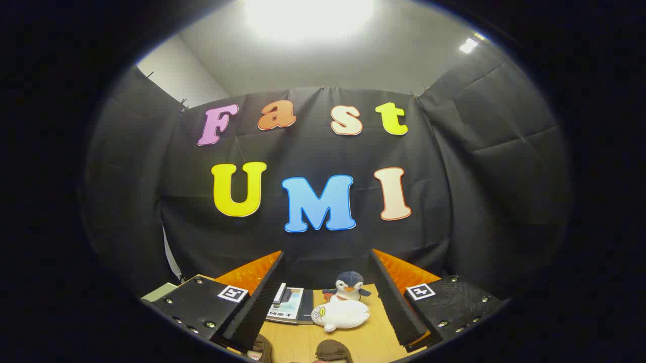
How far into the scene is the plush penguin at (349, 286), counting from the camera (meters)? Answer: 0.453 meters.
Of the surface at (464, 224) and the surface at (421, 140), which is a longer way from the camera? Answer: The surface at (421, 140).
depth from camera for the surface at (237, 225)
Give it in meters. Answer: 0.757 meters.
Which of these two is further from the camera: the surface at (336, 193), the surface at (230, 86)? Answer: The surface at (230, 86).
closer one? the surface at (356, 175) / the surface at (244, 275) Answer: The surface at (244, 275).
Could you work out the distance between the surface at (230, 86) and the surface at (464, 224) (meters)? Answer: 3.566 meters.
